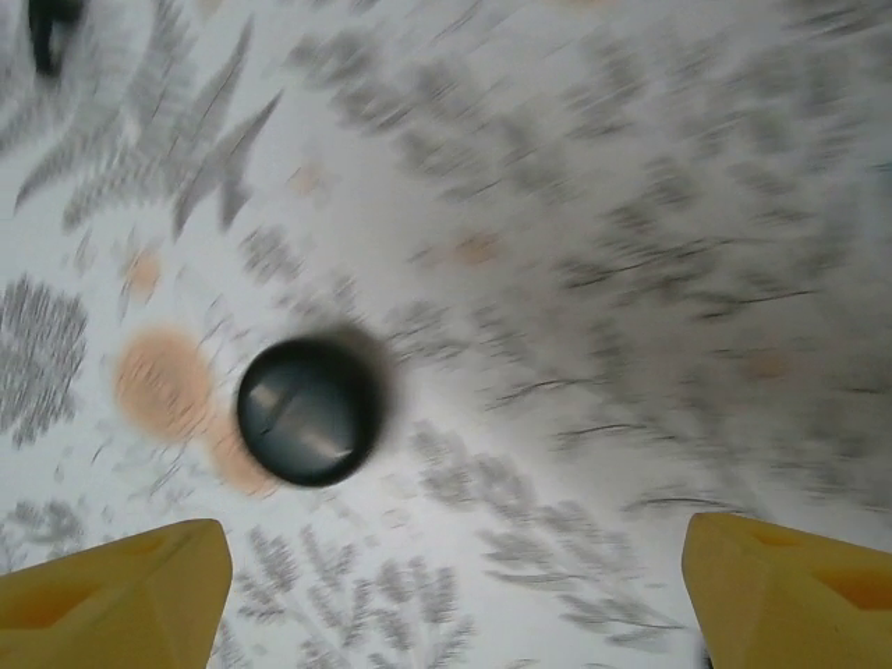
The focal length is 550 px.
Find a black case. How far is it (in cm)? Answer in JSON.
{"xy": [308, 410], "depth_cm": 17.0}
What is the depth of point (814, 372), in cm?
16.5
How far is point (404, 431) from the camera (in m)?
0.185
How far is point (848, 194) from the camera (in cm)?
16.2
